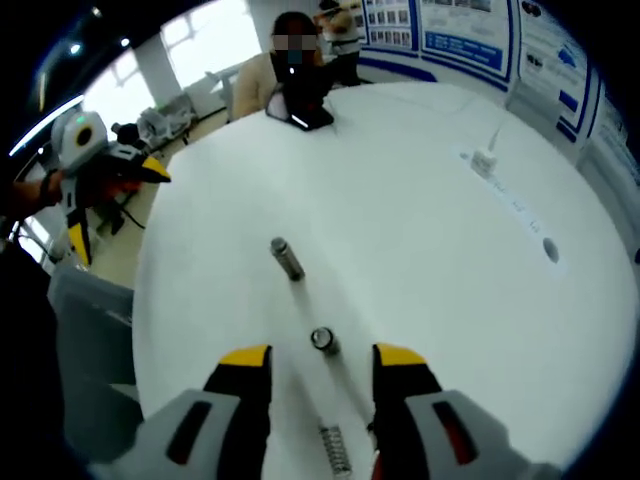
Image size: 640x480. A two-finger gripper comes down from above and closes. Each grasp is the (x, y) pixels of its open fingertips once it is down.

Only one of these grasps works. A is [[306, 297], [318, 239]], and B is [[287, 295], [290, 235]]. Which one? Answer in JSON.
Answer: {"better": "B", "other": "slips"}

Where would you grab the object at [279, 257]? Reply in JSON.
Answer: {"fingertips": [[271, 273], [306, 252]]}

